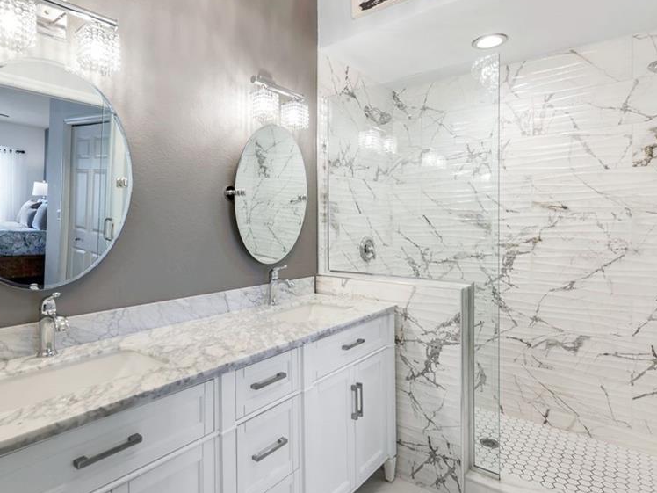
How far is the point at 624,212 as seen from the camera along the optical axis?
2.38m

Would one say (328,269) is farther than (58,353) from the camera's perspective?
Yes

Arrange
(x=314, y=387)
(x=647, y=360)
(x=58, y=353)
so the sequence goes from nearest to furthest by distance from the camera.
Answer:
1. (x=58, y=353)
2. (x=314, y=387)
3. (x=647, y=360)

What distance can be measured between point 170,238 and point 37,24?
2.82 feet

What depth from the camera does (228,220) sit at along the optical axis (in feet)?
6.32

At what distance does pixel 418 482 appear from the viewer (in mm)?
2086

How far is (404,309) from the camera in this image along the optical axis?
2113 millimetres

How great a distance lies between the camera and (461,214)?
7.41 ft

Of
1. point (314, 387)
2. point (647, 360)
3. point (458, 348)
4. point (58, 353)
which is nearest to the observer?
point (58, 353)

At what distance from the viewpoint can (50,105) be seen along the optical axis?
129 cm

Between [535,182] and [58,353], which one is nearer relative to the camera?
[58,353]

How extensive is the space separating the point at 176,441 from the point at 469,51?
2.52 meters

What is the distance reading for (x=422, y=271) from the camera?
236 centimetres

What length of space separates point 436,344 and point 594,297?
3.80 ft

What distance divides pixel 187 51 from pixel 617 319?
2713mm

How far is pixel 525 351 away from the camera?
2.68 metres

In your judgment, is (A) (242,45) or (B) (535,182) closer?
(A) (242,45)

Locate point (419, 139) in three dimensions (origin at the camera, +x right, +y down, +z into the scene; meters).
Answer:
(0.56, -0.67, 2.50)

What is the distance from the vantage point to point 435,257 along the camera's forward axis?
2.35m

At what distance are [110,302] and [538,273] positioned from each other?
8.02ft

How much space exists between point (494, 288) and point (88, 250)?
1943mm

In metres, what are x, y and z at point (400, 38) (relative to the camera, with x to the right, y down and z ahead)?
(0.40, -1.18, 2.25)

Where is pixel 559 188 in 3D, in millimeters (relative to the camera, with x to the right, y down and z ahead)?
(1425, -364, 2557)
